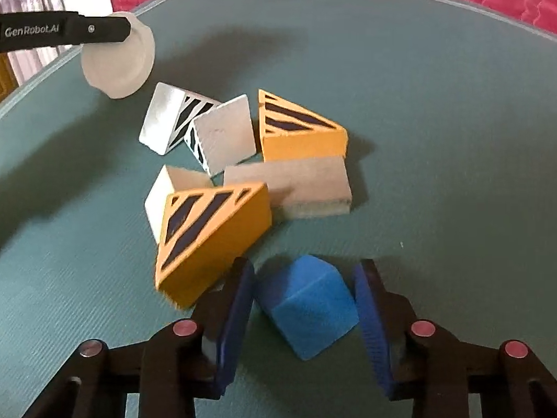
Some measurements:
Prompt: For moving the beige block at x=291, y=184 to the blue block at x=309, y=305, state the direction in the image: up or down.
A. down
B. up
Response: A. down

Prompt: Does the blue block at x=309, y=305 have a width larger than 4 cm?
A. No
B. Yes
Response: A. No

